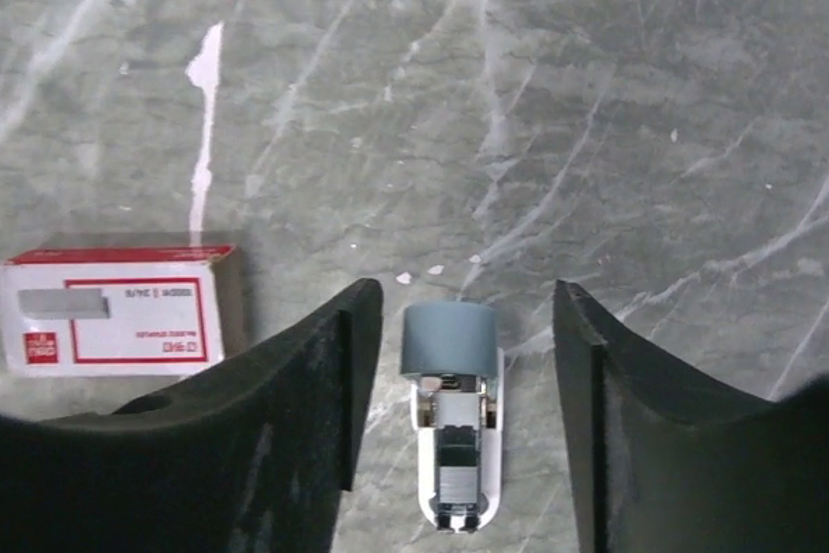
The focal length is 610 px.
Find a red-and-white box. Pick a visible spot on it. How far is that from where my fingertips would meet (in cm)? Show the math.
Where the fingertips would meet: pixel (466, 295), depth ≈ 14.9 cm
Red-and-white box: pixel (110, 312), depth ≈ 18.5 cm
Forward = object depth − fingertip depth = 18.5 − 14.9 = 3.6 cm
Right of the fingertips ≈ -11.1 cm
Down from the fingertips ≈ 1.0 cm
Total distance = √(forward² + right² + down²) = √(3.6² + (-11.1)² + 1.0²) = 11.7 cm
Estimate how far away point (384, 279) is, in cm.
19.9
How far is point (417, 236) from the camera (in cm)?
19.7
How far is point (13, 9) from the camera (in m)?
0.19
